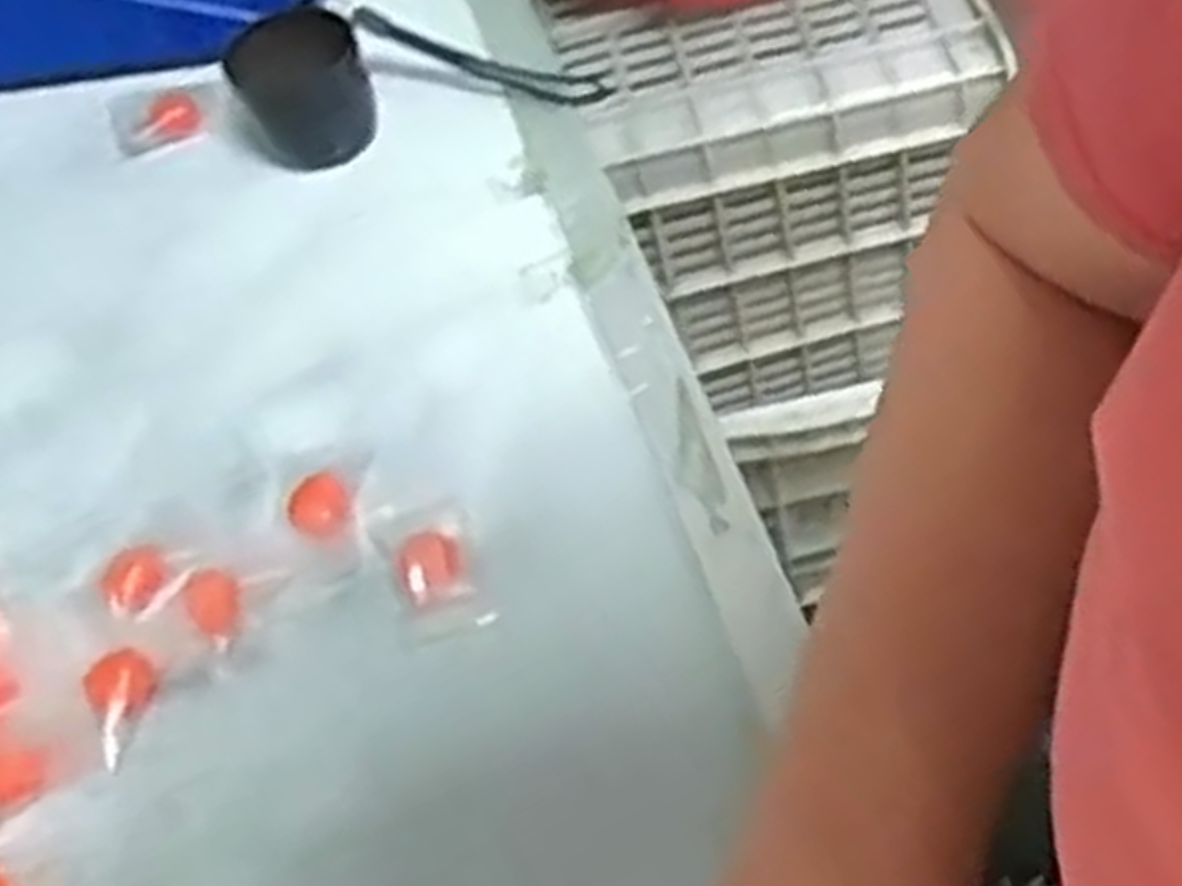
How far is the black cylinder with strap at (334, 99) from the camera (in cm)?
62.8
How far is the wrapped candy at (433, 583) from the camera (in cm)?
47.1
